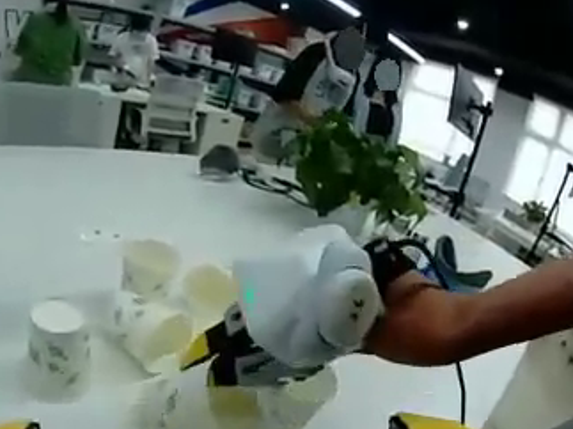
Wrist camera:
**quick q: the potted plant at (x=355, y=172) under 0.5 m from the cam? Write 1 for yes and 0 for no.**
0

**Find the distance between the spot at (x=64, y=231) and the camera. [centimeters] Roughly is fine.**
56 cm

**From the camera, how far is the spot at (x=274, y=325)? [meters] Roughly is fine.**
0.19 m

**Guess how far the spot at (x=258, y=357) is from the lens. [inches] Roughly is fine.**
10 in

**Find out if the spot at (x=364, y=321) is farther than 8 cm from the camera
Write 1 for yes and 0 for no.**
1

